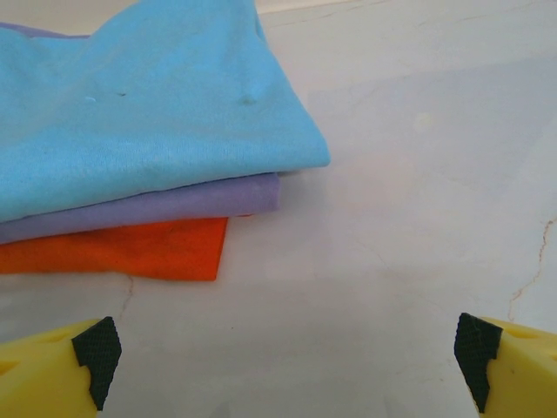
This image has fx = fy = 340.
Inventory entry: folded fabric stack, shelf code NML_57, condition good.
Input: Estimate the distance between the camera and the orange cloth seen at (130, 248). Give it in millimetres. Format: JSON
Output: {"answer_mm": 174}
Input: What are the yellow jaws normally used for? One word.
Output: Gripping
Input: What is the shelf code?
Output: NML_57
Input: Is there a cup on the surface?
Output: No, there isn't.
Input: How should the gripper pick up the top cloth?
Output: Pinch it gently by the folded edge and lift slowly so the layers stay together.
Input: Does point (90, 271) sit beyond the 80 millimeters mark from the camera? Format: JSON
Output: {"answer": true}
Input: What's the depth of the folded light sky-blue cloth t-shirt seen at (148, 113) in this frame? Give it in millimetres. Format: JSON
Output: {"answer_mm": 176}
